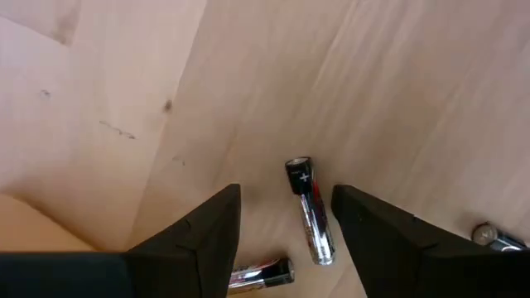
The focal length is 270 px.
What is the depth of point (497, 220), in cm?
9.7
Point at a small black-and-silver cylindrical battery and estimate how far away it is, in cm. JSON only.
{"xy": [489, 236], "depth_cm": 9.8}
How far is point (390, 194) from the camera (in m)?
0.100
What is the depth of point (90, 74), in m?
0.103
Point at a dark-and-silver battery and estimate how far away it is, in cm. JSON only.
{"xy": [299, 165], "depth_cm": 9.7}
